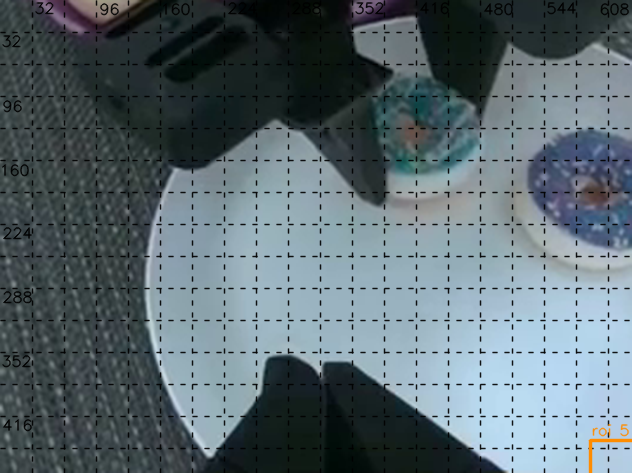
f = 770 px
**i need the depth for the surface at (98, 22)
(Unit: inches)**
Roughly 12.5 in.

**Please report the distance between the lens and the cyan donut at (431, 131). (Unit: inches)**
It's about 10.8 in away.

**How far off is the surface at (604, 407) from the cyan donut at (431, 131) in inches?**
Roughly 4.2 in in a straight line.

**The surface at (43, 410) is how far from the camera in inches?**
I'd estimate 10.1 in.

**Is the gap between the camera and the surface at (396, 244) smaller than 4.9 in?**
nope

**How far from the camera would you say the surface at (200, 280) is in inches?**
The camera is 10.3 in from the surface at (200, 280).

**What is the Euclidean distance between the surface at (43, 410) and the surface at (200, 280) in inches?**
2.8 in

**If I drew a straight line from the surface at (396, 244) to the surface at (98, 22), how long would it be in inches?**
Best guess: 6.2 in.

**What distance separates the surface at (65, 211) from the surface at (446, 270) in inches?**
Approximately 5.7 in.

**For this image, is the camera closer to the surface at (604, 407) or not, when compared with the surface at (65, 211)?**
yep

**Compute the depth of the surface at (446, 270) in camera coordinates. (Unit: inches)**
That's 10.5 in.

